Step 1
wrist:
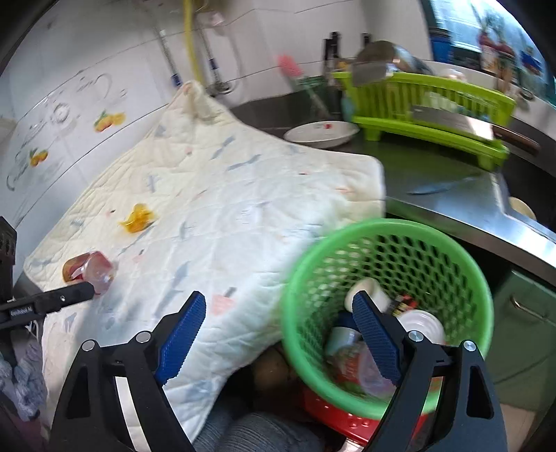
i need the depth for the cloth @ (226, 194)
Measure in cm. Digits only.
38.4
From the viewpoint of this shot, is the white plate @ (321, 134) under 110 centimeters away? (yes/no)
yes
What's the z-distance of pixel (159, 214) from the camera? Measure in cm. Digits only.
41.3
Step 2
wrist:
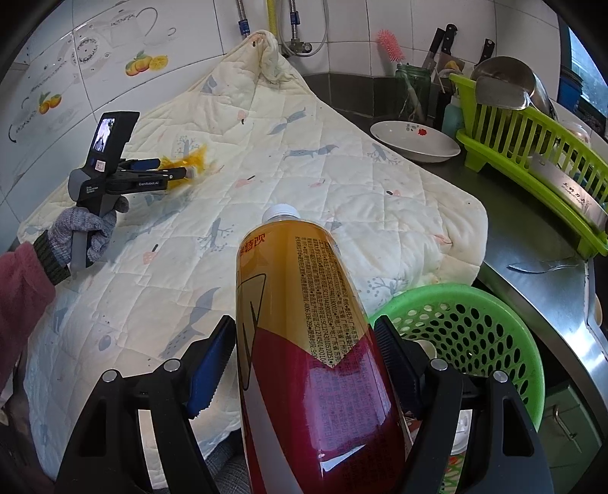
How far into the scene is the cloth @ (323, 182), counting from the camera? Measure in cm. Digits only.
31.2
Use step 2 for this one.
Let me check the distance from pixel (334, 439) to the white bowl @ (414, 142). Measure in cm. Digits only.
51.1
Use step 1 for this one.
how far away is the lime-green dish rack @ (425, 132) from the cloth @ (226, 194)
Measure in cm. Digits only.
42.6
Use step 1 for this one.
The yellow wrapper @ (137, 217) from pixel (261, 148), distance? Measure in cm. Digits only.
31.4
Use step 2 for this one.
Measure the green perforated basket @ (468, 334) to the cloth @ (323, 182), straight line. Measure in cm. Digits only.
29.8
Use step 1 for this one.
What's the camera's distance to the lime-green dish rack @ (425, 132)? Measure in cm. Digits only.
32.1
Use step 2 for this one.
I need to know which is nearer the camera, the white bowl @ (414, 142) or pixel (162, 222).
pixel (162, 222)
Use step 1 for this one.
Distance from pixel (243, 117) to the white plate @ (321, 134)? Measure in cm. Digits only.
34.9
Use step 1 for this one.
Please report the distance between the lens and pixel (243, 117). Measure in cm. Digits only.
70.6
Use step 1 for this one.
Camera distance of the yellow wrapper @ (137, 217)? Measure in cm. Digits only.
37.0
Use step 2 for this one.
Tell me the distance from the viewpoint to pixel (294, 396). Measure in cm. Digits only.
6.8
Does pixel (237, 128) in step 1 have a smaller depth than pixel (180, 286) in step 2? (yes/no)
no
